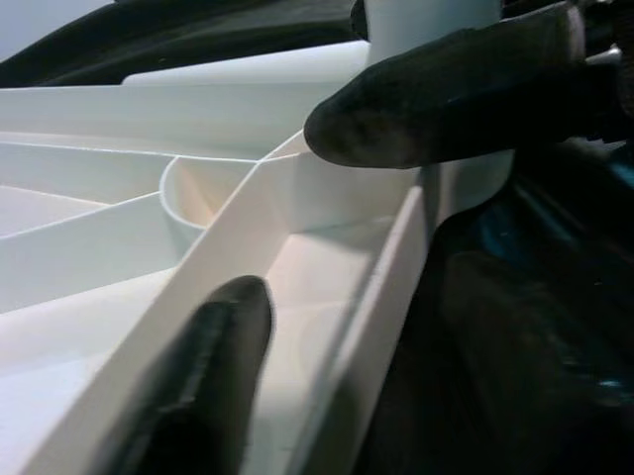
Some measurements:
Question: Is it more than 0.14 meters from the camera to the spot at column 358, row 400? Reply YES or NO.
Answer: NO

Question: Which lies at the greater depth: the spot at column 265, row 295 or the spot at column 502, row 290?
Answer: spot at column 265, row 295

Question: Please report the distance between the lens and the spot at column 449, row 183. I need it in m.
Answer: 0.135

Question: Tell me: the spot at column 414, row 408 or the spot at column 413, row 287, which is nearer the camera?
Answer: spot at column 414, row 408

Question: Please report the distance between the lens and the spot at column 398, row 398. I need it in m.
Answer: 0.096

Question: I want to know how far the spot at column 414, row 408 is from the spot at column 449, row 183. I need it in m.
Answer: 0.074

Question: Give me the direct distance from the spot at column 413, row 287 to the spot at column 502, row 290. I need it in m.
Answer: 0.039

